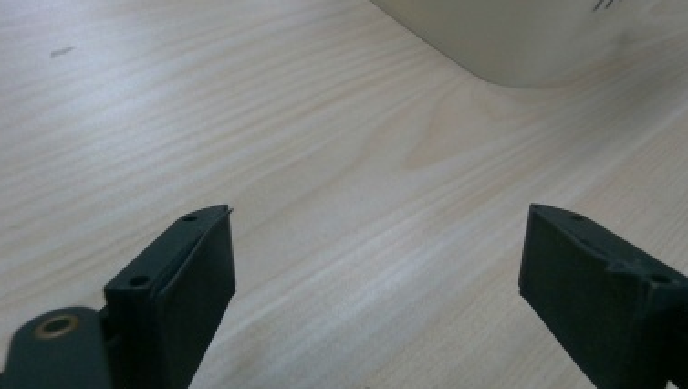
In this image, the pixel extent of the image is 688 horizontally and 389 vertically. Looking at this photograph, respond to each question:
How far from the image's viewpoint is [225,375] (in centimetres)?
11.6

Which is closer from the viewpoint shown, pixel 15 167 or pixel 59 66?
pixel 15 167

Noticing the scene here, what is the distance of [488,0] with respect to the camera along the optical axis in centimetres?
18.5

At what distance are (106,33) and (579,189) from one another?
0.244 m

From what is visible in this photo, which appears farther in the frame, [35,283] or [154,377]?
[35,283]

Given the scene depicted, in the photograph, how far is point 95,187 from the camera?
151mm

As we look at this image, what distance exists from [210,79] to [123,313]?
15.3cm

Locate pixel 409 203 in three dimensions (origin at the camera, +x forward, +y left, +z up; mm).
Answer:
(159, -26, -4)

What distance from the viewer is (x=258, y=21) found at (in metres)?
0.227

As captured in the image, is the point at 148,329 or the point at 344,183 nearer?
the point at 148,329

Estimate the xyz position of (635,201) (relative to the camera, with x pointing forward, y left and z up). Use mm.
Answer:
(169, -127, -3)

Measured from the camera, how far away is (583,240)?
7.7 cm

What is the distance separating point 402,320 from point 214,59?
0.157 metres

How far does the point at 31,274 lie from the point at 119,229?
29mm

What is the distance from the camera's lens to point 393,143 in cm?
17.8

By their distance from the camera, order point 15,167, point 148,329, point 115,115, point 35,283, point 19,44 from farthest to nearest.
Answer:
point 19,44 > point 115,115 > point 15,167 > point 35,283 > point 148,329

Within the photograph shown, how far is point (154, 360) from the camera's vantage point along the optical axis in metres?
0.066

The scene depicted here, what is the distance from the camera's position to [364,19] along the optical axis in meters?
0.238

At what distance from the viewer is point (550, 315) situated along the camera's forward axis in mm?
85

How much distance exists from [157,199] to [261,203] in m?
0.039

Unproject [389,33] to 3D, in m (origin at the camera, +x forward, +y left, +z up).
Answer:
(0.230, -0.026, 0.093)

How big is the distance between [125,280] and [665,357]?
9.1 centimetres

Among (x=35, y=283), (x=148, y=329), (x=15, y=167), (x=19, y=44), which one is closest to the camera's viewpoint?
(x=148, y=329)
